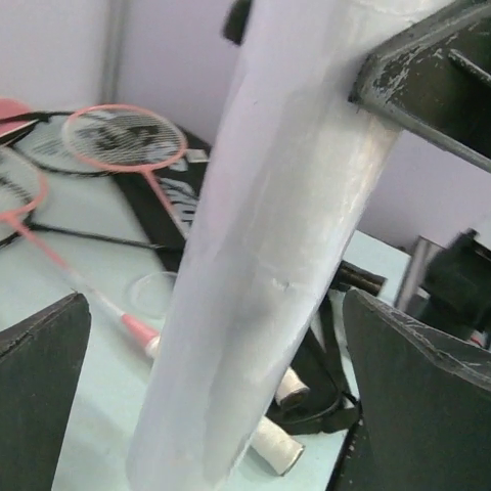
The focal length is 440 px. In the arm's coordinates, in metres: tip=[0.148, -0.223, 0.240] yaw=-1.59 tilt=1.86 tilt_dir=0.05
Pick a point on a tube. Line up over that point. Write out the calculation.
Tube: at (302, 147)
Spot straight below the gripper: (177, 416)
Offset right in the picture ≈ 0.016 m
Offset up in the picture ≈ 0.017 m
Picture right, in the arm's axes = (cos(yaw), sin(yaw)) = (cos(-1.59), sin(-1.59)) = (-0.019, -1.000)
Picture up, in the arm's axes = (-sin(yaw), cos(yaw)) = (1.000, -0.019)
Move = offset right × picture right + offset up × picture up = 0.016 × (-0.019, -1.000) + 0.017 × (1.000, -0.019) = (0.017, -0.016) m
Goal = tip + move = (0.148, -0.223) + (0.017, -0.016) = (0.165, -0.239) m
Distance to move = √(0.017² + (-0.016)²) = 0.023 m
Lined up to begin with (within 0.02 m)? 0.023 ≥ 0.02, so no
